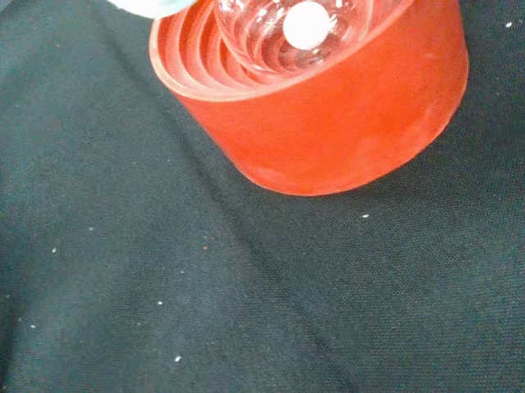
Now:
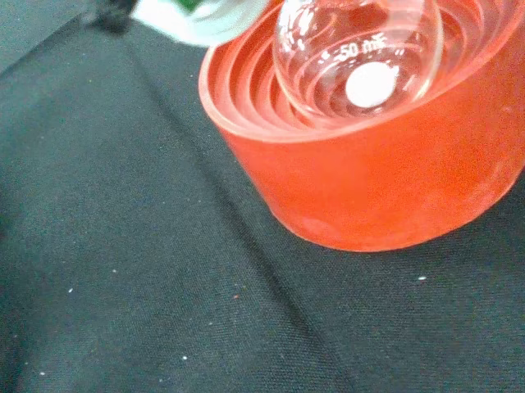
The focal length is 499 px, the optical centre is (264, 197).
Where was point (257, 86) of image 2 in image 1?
[206, 47]
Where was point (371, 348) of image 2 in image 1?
[321, 281]
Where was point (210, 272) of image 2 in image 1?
[179, 224]
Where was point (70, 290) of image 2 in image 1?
[54, 250]
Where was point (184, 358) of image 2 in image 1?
[160, 303]
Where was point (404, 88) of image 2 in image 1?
[342, 39]
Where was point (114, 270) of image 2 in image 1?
[91, 228]
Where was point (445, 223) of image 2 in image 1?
[385, 165]
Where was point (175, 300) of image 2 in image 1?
[149, 252]
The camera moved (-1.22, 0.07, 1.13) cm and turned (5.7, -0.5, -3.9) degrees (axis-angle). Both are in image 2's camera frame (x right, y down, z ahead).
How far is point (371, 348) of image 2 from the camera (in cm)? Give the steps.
Match in image 1: (321, 281)
Lens distortion: small
Without the rotation = (321, 281) rotated by (-5.7, 0.5, 3.9) degrees = (319, 337)
Parallax in x = 319 - 371 = -52 px
Pixels from centre = 319 - 264 = 55 px
Depth = (focal length * move right - pixels from centre * move ahead) / parallax = (499 * (-1.22) - 55 * 1.13) / (-52) = (-608.78 - 62.15) / (-52) = -670.93 / (-52) = 12.9 cm
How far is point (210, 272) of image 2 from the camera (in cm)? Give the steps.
Match in image 1: (179, 224)
Lens distortion: small
Without the rotation = (179, 224) rotated by (-5.7, 0.5, 3.9) degrees = (179, 268)
Parallax in x = 179 - 210 = -31 px
Pixels from centre = 179 - 264 = -85 px
Depth = (focal length * move right - pixels from centre * move ahead) / parallax = (499 * (-1.22) - (-85) * 1.13) / (-31) = (-608.78 - (-96.05)) / (-31) = -512.73 / (-31) = 16.5 cm
